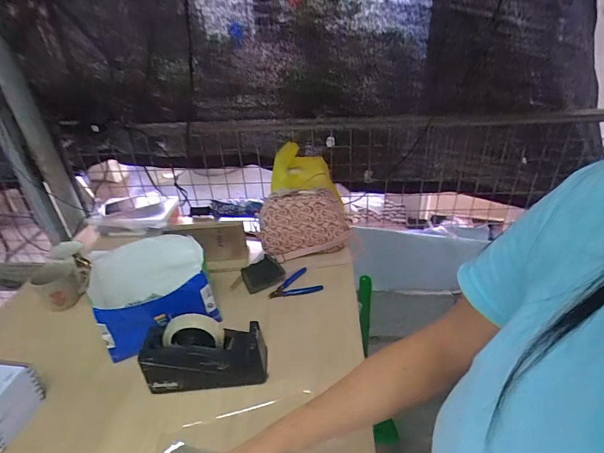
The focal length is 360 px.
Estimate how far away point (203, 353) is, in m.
0.58
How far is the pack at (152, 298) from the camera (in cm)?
74.9
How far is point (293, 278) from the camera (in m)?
0.84
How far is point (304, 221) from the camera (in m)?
0.89
